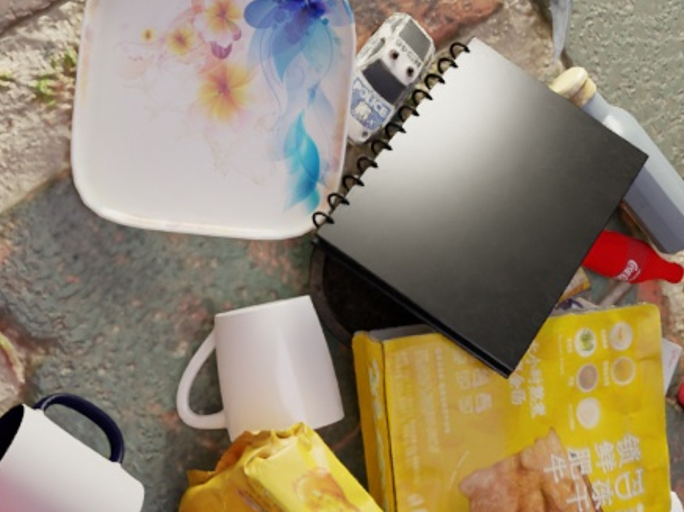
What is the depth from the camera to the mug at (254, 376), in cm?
100.0
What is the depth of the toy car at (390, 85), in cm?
104.0
